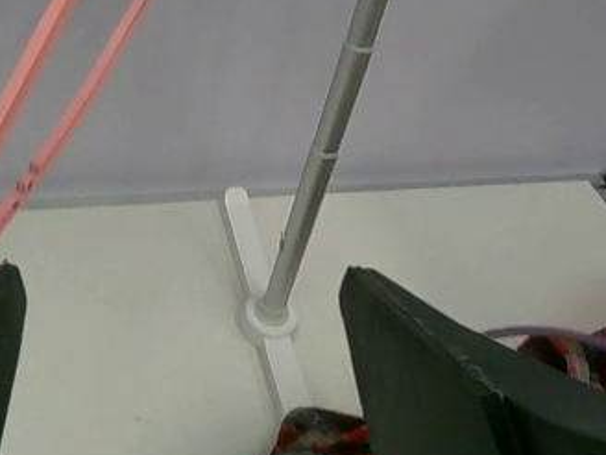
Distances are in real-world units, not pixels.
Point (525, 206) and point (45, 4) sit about 69 cm from each other.
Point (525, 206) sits 103 cm from the camera.
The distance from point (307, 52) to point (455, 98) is 22 cm.
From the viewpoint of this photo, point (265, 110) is 83 cm away.
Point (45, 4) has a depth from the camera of 64 cm.
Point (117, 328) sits 72 cm from the camera.
